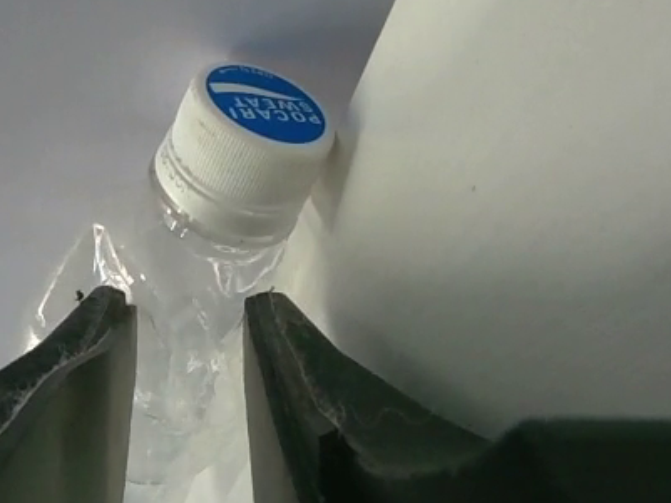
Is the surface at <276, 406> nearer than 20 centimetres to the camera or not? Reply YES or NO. YES.
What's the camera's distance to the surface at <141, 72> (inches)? 5.0
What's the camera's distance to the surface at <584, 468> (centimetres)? 3.5
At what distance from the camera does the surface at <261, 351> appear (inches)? 4.4
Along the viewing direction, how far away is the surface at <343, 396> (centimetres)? 9.0
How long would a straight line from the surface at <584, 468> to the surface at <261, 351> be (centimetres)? 8.1
